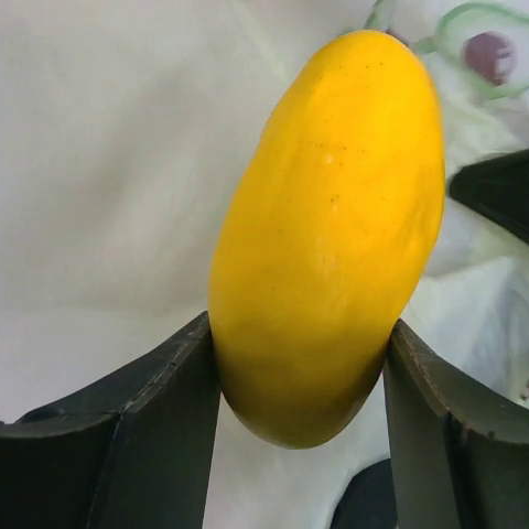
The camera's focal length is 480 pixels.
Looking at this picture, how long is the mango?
Around 106 mm long.
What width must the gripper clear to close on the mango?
Around 51 mm, I'd say.
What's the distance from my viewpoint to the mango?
About 104 mm.
